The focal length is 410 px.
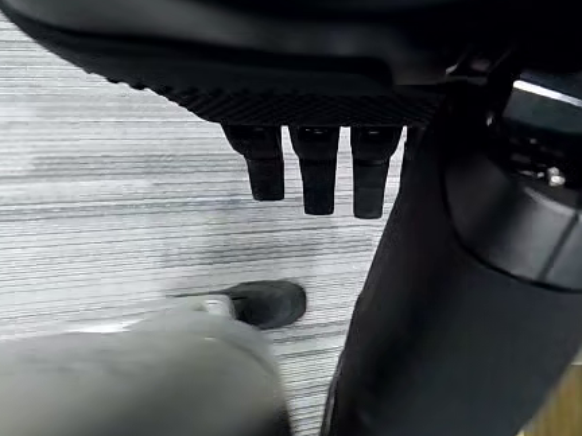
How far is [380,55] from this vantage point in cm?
5.5

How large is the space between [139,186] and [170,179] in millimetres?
39

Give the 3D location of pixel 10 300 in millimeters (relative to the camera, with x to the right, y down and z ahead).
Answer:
(-346, 102, 584)

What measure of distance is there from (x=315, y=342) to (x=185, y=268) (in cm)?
20.5

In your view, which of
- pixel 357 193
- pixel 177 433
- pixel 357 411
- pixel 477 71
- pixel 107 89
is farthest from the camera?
pixel 107 89

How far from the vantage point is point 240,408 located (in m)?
0.15

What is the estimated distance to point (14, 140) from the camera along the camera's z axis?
576mm

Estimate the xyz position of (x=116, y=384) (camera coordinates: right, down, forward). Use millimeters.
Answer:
(-50, 49, 134)

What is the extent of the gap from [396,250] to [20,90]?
2.108 feet

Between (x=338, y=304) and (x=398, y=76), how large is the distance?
0.55 metres

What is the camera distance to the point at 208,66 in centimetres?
6.3

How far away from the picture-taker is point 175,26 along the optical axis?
0.184 feet

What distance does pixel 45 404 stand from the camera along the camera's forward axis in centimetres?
12.0

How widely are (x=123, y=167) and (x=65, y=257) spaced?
13.5 cm

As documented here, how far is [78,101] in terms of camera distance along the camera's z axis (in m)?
0.57

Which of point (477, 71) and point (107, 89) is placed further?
point (107, 89)

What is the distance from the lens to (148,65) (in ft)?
0.21

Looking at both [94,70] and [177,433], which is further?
[177,433]

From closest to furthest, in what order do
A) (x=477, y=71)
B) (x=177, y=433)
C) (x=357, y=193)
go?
(x=477, y=71) → (x=177, y=433) → (x=357, y=193)

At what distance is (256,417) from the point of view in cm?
14.7

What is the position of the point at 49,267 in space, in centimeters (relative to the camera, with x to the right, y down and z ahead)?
(-30.1, 6.1, 58.2)

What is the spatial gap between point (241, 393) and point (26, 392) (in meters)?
0.06

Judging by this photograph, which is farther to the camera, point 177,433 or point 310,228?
point 310,228
